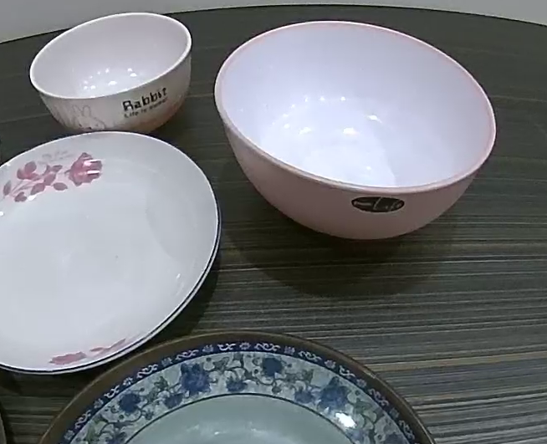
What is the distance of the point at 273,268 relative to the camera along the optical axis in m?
0.284

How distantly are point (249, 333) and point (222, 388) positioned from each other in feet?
0.093

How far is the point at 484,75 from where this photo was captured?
1.371ft

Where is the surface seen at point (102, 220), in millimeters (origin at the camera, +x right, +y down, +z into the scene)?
(-102, -2, 300)

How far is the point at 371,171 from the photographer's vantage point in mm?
314

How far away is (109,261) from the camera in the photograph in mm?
281

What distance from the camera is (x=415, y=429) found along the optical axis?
0.207m

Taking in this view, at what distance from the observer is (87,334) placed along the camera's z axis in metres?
0.250

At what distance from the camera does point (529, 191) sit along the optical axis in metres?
0.329

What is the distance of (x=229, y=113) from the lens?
0.258 meters

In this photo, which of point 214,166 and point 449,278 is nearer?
point 449,278

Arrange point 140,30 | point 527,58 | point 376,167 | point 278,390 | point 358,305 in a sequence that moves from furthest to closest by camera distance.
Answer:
point 527,58
point 140,30
point 376,167
point 358,305
point 278,390

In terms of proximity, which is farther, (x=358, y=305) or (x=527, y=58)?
(x=527, y=58)

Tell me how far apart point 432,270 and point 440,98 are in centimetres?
10.0

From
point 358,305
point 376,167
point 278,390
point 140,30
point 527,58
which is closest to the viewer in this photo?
point 278,390

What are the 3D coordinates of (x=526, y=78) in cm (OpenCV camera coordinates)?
(23.6, -13.6, 42.2)

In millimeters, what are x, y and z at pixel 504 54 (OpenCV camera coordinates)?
(227, -164, 446)

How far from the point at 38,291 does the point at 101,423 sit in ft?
0.313

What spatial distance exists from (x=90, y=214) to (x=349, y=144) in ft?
0.544

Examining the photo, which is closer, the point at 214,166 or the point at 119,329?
the point at 119,329

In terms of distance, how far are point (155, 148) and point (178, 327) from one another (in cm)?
11.4

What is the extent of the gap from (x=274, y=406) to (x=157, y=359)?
59 millimetres

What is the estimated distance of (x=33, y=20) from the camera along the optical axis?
1.515 ft
